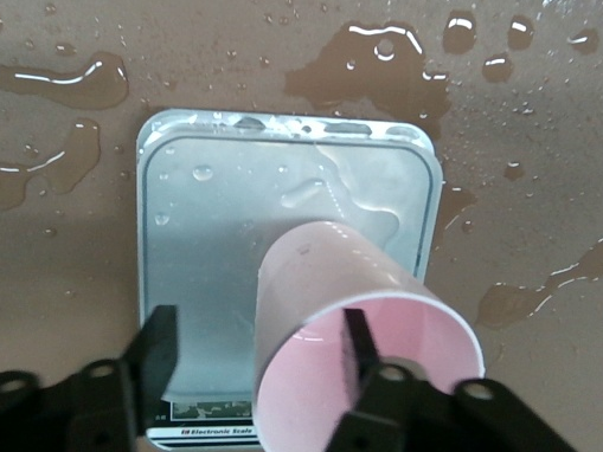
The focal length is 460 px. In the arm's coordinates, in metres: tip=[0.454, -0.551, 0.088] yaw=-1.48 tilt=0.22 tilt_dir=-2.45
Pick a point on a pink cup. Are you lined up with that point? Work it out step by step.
Pink cup: pixel (320, 285)
Where the gripper would land: (259, 346)
Gap right in the image ≈ 0.021 m
Gap up in the image ≈ 0.027 m
Image right, in the arm's axes = (cos(yaw), sin(yaw)) = (cos(-1.48), sin(-1.48)) = (0.091, -0.996)
Image up, in the arm's axes = (-sin(yaw), cos(yaw)) = (0.996, 0.091)
Move = gap right · image right + gap up · image up = 0.021 · (0.091, -0.996) + 0.027 · (0.996, 0.091) = (0.029, -0.018) m
Target = tip + move = (0.454, -0.551) + (0.029, -0.018) = (0.483, -0.569) m
Length of the move = √(0.029² + (-0.018)²) = 0.034 m
Lined up (within 0.02 m)? 0.034 ≥ 0.02, so no
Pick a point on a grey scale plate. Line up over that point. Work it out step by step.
Grey scale plate: pixel (213, 226)
Where the gripper would land: (259, 346)
Gap right in the image ≈ -0.017 m
Gap up in the image ≈ 0.025 m
Image right, in the arm's axes = (cos(yaw), sin(yaw)) = (cos(-1.48), sin(-1.48)) = (0.091, -0.996)
Image up, in the arm's axes = (-sin(yaw), cos(yaw)) = (0.996, 0.091)
Move = gap right · image right + gap up · image up = -0.017 · (0.091, -0.996) + 0.025 · (0.996, 0.091) = (0.023, 0.019) m
Target = tip + move = (0.454, -0.551) + (0.023, 0.019) = (0.477, -0.532) m
Length of the move = √(0.023² + 0.019²) = 0.030 m
Lined up already (within 0.02 m)? 0.030 ≥ 0.02, so no
